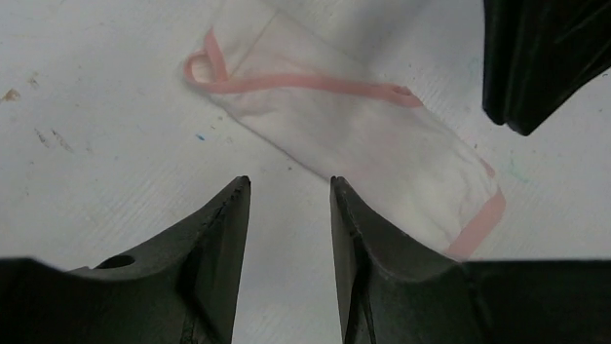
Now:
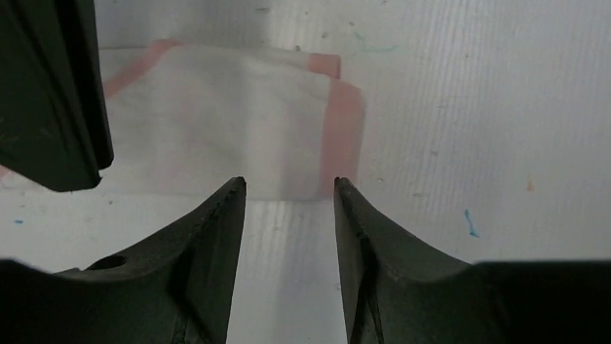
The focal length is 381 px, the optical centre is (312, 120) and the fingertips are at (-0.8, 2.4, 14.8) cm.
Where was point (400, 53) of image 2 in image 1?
[530, 185]
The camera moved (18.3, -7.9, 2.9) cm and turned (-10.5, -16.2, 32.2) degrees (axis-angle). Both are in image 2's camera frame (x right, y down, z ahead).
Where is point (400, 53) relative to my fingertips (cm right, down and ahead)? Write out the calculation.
In image 1: (530, 185)
Lens distortion: small
With the camera's turn undone = (530, 185) rotated by (10.5, 16.2, -32.2) degrees = (687, -70)
Parallax in x = 687 - 400 = 287 px
Pixels from centre = 687 - 312 = 375 px
Depth = (focal length * move right - pixels from centre * move ahead) / parallax = (381 * 18.3 - 375 * 2.9) / 287 = (6972.3 - 1087.5) / 287 = 5884.8 / 287 = 20.5 cm
Right of the camera = (x - centre x) * depth / focal length = (400 - 312) * 20.5 / 381 = 4.7 cm
Down from the camera = (y - centre y) * depth / focal length = (53 - 120) * 20.5 / 381 = -3.6 cm
From the fingertips = (right, down, depth) - fingertips = (4.7, -3.6, 20.5) - (-0.8, 2.4, 14.8) = (5.5, -6.0, 5.7) cm
Would closing now pinch that exact spot? no
